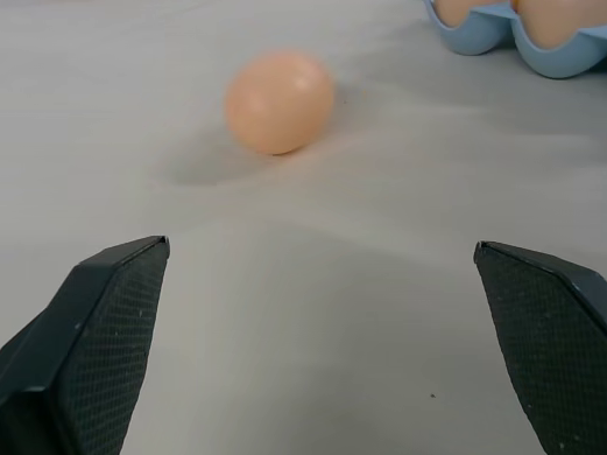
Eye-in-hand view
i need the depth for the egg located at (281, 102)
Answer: 18.2 centimetres
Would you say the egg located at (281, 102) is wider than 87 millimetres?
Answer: No
